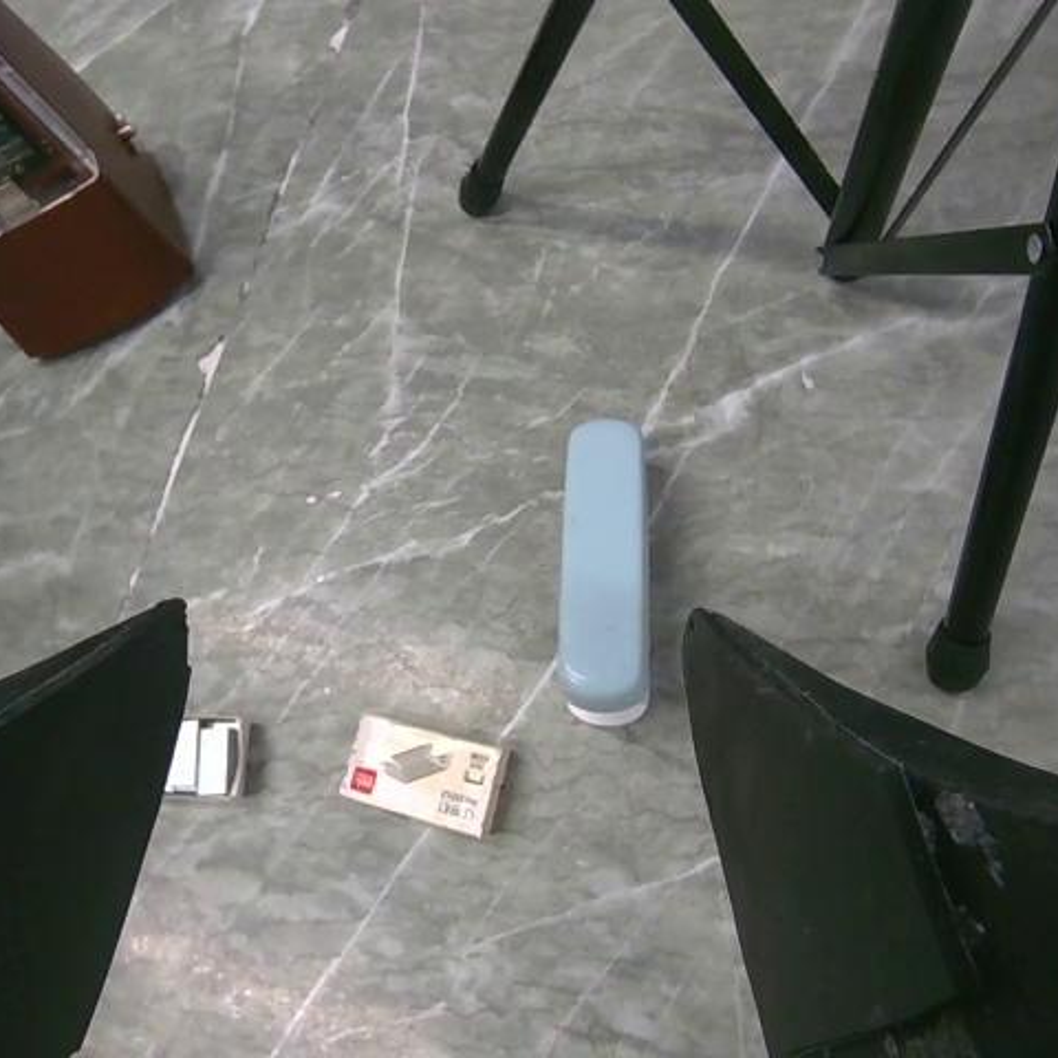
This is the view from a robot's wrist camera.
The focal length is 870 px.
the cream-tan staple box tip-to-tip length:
55 millimeters.
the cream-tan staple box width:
29 millimeters.
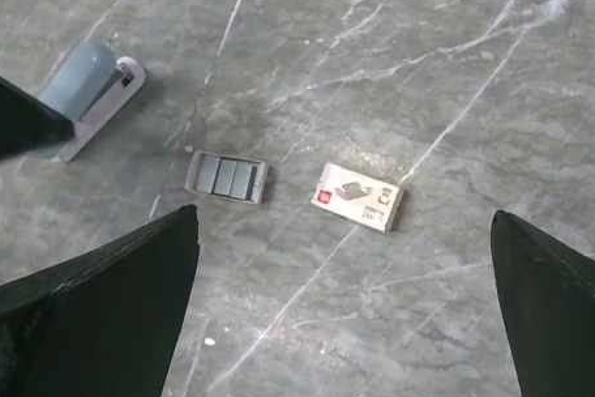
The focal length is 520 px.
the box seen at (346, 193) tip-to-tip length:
56 millimeters.
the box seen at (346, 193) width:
29 millimeters.
